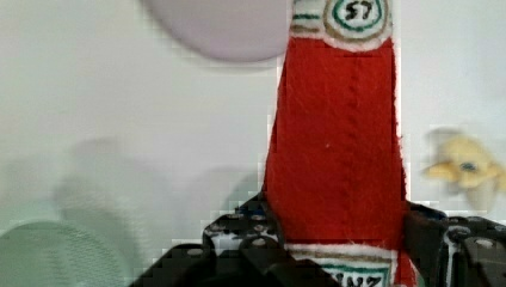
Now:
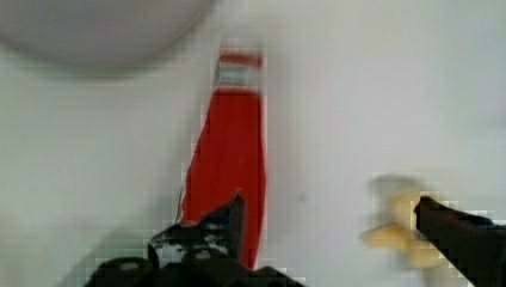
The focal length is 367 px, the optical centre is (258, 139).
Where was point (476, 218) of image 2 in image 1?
on the gripper
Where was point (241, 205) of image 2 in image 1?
on the gripper
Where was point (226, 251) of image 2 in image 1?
on the gripper
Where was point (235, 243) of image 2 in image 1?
on the gripper
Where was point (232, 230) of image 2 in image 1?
on the gripper
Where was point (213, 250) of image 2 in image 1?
on the gripper
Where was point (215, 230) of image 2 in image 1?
on the gripper
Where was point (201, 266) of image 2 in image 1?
on the gripper
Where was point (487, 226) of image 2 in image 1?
on the gripper
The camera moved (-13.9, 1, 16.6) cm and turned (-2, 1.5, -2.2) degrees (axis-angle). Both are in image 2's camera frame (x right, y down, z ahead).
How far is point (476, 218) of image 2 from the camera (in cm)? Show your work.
Same point in image 1: it moves with the camera, so can't triangulate
Estimated depth ≈ 13.4 cm
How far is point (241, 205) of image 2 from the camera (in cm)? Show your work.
Same point in image 1: it moves with the camera, so can't triangulate
Estimated depth ≈ 14.5 cm
